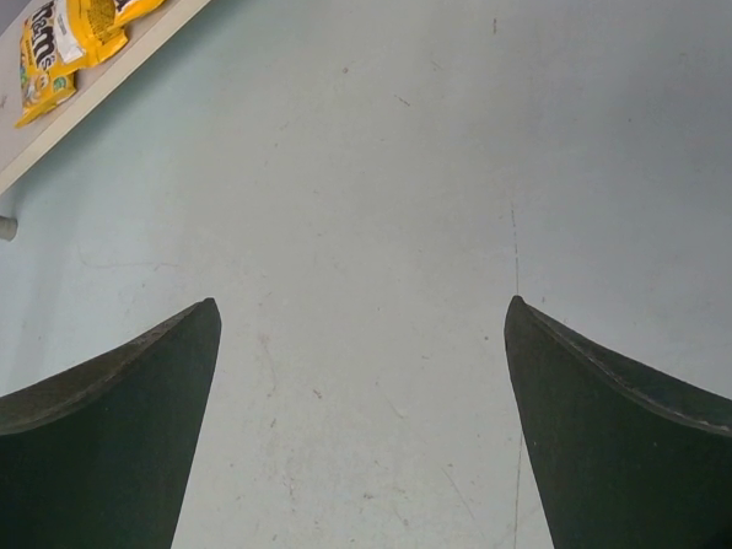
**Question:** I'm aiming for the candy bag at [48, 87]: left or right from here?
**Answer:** Left, judging by the image.

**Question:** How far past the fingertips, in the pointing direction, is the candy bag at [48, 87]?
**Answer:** Approx. 30.0cm.

